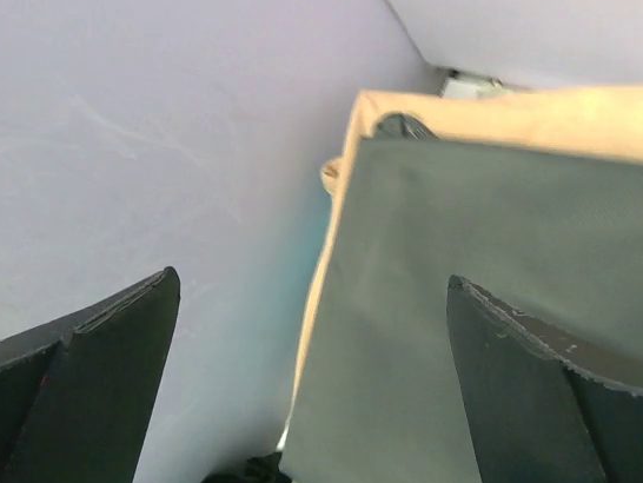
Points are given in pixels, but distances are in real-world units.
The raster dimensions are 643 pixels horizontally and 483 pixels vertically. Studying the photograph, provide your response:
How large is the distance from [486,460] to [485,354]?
0.084ft

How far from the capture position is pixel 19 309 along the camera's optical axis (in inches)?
8.19

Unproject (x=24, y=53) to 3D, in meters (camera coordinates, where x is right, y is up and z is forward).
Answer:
(-0.113, 0.071, 0.174)

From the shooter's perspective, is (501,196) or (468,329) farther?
(501,196)

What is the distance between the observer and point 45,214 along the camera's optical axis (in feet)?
0.660

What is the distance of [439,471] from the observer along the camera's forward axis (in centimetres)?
20.9

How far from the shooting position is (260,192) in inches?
11.34

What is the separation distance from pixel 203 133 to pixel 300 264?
0.434ft

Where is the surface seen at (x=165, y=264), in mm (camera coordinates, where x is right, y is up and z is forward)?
(-86, -13, 256)

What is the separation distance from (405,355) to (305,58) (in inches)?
7.05

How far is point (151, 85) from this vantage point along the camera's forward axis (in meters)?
0.213

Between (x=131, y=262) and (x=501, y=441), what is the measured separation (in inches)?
7.82

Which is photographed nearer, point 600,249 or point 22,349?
point 22,349

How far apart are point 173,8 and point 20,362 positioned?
0.181 m

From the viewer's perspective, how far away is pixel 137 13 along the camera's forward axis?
0.197 m

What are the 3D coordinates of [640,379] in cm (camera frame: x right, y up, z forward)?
(4.7, -2.0, 6.7)

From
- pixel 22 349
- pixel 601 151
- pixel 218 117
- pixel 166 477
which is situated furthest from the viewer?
pixel 166 477

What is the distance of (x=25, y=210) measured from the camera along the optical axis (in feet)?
0.639

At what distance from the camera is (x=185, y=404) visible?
309mm

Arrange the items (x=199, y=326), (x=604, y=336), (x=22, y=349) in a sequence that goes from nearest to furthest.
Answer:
(x=22, y=349), (x=604, y=336), (x=199, y=326)

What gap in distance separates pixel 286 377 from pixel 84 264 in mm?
206

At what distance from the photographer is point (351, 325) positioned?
9.69 inches

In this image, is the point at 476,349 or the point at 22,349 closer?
the point at 22,349
